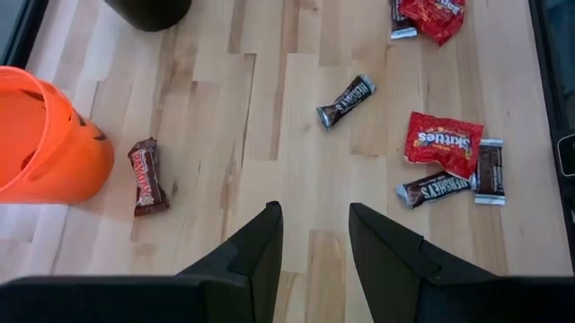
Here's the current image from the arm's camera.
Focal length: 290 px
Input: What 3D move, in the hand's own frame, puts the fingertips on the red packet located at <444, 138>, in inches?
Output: Right: 6.5 inches / down: 1.2 inches / forward: 8.9 inches.
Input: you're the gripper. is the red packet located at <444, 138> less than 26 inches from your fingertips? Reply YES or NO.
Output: YES.
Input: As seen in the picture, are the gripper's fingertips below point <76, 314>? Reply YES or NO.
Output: NO.
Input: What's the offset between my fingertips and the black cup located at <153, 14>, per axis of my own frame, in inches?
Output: Left: 8.0 inches / up: 4.5 inches / forward: 13.9 inches.
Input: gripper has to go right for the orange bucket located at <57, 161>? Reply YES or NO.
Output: NO.
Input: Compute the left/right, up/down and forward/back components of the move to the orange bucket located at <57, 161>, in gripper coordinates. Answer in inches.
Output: Left: 9.5 inches / down: 1.5 inches / forward: 6.8 inches.
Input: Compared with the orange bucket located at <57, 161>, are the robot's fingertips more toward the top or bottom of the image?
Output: Bottom.
